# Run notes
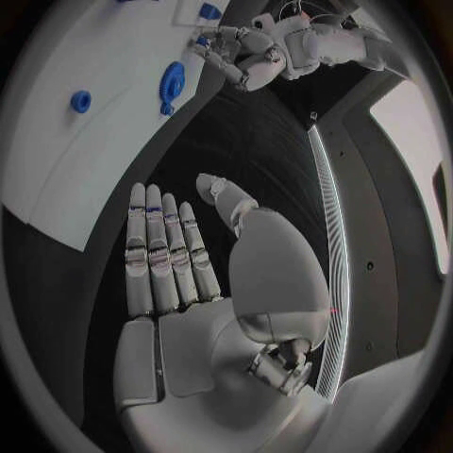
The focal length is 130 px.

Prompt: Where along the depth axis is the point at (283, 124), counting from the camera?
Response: 155 cm

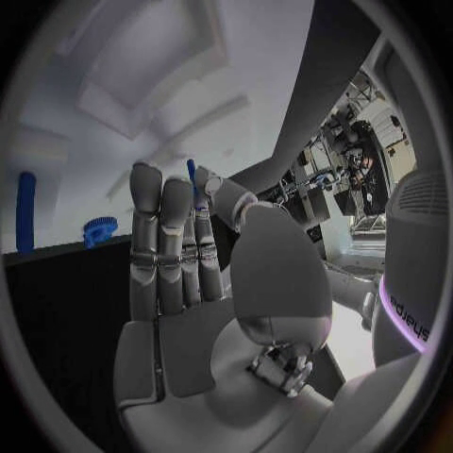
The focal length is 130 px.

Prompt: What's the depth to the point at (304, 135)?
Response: 19 cm

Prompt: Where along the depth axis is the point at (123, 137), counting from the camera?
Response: 7 cm

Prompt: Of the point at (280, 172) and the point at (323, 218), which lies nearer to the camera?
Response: the point at (280, 172)

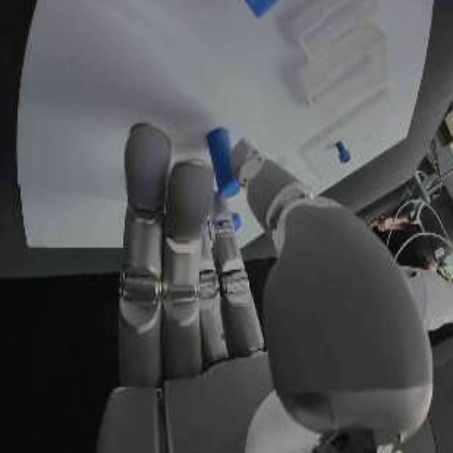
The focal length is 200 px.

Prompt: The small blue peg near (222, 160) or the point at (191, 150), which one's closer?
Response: the small blue peg near (222, 160)

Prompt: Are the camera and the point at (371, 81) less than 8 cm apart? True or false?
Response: false

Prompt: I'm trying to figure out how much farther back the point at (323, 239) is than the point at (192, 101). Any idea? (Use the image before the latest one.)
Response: 249 cm

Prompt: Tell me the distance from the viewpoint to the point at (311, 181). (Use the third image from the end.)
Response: 145 cm

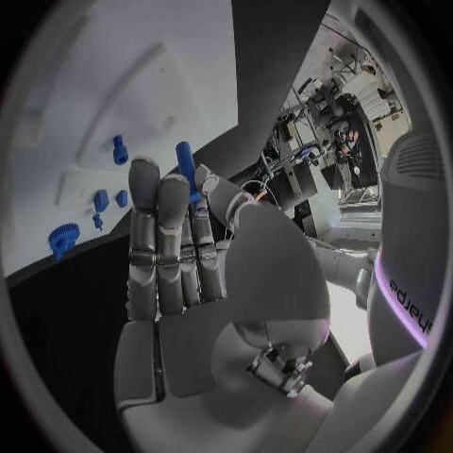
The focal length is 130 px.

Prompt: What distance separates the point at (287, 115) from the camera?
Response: 89 cm

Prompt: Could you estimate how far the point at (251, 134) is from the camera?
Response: 26 cm

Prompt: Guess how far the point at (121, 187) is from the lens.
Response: 15 cm

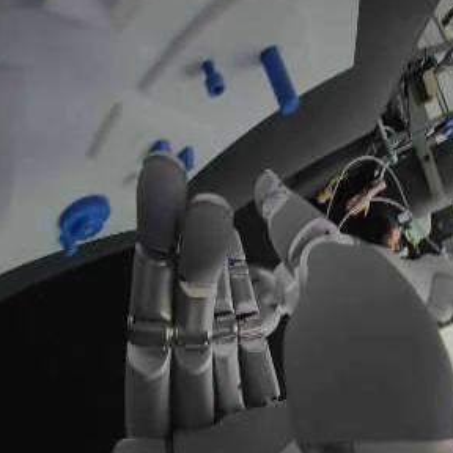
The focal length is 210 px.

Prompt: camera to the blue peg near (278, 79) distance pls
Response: 15 cm

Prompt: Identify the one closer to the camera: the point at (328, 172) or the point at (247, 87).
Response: the point at (247, 87)

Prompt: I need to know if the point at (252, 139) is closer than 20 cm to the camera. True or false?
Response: false

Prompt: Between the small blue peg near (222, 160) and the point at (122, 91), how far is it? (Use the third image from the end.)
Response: 7 cm

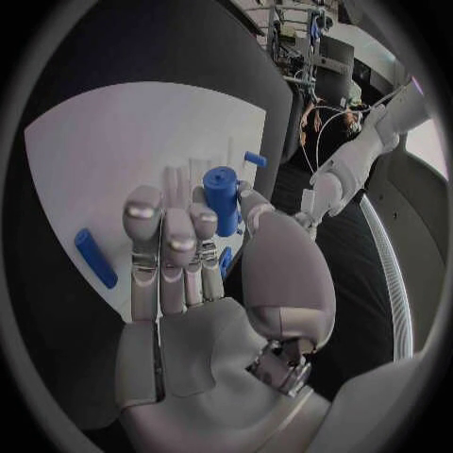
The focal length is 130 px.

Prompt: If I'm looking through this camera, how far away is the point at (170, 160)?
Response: 12 cm

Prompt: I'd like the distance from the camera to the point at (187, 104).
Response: 11 cm

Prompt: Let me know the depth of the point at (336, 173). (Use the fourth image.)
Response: 181 cm

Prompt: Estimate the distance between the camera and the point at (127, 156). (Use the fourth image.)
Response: 9 cm

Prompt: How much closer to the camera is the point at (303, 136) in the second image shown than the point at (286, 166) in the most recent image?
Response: 210 cm

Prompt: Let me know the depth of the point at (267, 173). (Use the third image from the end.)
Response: 106 cm

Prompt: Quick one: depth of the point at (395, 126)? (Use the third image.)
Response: 20 cm

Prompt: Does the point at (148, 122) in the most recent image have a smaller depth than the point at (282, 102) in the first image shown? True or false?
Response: true

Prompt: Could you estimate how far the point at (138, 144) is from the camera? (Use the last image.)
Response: 9 cm

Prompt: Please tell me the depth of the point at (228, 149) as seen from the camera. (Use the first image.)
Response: 88 cm

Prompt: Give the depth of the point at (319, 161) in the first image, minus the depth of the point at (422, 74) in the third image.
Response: 167 cm

